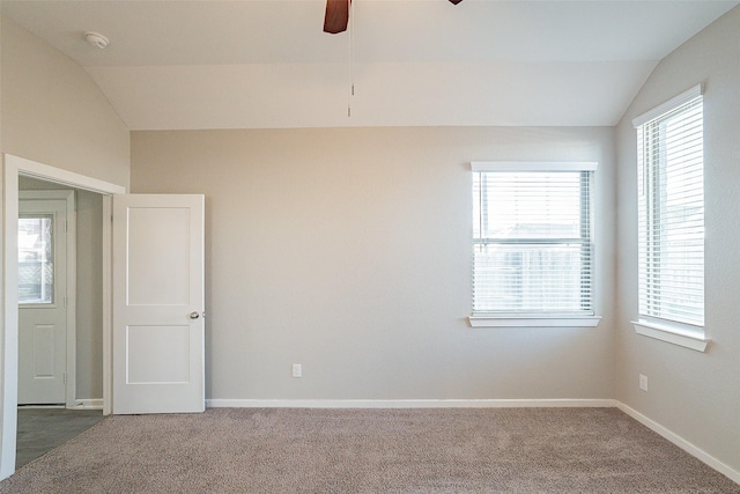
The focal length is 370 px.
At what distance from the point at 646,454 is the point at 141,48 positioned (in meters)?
4.71

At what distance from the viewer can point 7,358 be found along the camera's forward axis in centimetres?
233

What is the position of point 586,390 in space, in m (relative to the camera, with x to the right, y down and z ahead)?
(2.00, 1.32, 3.43)

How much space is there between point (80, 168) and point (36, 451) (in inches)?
84.5

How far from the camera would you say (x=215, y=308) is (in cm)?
348

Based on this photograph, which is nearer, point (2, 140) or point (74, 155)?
point (2, 140)

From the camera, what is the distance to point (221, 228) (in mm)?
3496

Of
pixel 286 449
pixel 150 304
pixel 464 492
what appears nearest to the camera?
pixel 464 492

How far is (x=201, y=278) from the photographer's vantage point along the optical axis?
3.34 m

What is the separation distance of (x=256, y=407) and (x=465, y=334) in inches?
80.4

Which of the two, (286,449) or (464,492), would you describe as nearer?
(464,492)

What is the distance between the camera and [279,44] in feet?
9.16

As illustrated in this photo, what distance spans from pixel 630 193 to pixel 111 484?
4440 millimetres

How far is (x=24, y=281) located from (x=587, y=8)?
535cm

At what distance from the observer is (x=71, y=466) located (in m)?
2.53

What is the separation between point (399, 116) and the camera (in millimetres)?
3377

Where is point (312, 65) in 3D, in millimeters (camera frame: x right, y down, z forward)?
(-463, -1467, 3014)

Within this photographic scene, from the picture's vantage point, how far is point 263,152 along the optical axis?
351 centimetres

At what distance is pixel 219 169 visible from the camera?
3.51 metres

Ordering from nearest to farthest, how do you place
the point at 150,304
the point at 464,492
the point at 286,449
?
the point at 464,492, the point at 286,449, the point at 150,304

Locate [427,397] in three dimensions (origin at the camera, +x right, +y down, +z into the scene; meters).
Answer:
(0.53, 1.39, 3.44)

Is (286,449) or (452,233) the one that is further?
(452,233)

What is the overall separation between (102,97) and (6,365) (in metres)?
2.20
